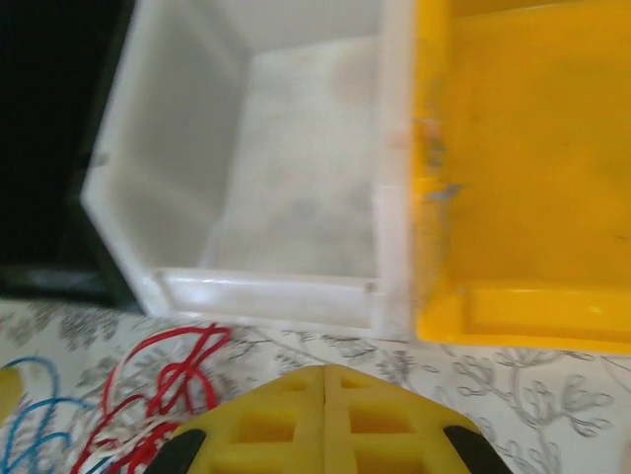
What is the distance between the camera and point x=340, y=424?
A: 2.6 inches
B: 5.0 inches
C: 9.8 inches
A
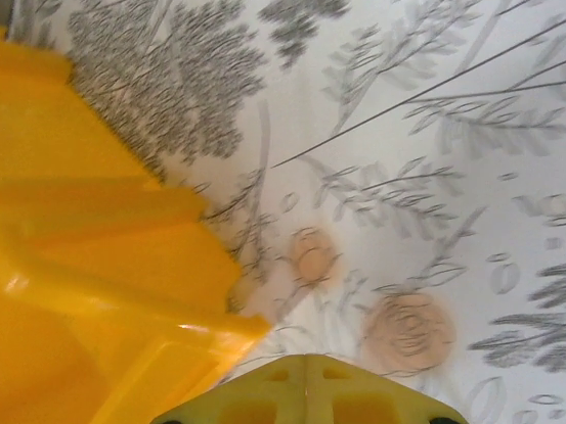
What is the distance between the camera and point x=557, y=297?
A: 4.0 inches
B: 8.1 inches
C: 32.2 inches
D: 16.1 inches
A
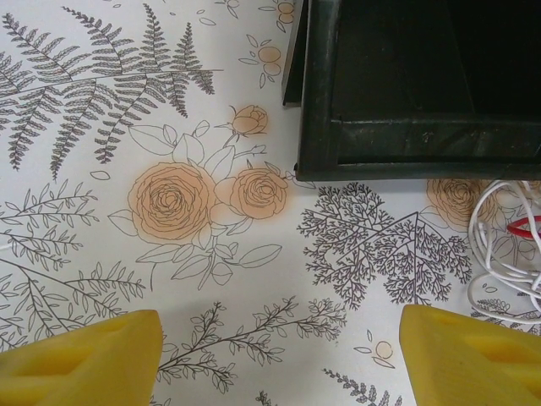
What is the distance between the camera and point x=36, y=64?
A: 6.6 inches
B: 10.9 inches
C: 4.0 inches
A
